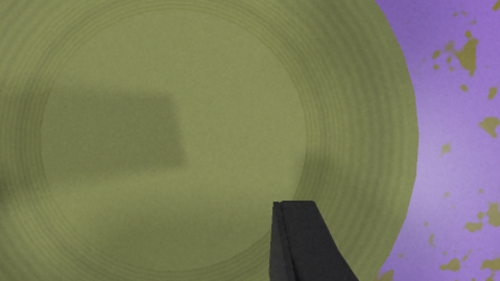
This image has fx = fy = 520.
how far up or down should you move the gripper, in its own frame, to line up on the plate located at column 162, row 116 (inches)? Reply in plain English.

Should be 0.2 inches up.

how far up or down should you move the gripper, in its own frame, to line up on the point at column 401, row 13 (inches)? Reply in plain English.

Should be 1.4 inches up.

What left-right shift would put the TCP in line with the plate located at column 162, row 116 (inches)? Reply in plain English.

Roughly 0.7 inches to the right.

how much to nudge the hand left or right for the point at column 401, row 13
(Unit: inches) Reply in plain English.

4.0 inches to the right, more or less.

